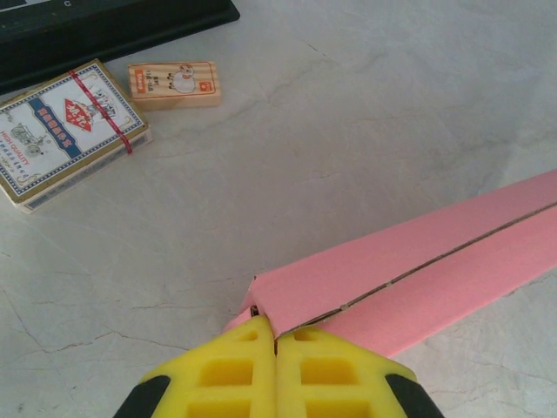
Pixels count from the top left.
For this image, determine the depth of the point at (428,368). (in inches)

Estimated at 9.3 inches.

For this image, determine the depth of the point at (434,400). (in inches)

Estimated at 9.1 inches.

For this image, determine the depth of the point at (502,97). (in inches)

Estimated at 12.6 inches.

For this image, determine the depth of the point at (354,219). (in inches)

Estimated at 10.0 inches.

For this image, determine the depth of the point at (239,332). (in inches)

Estimated at 3.2 inches.

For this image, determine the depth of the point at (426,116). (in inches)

Estimated at 11.6 inches.

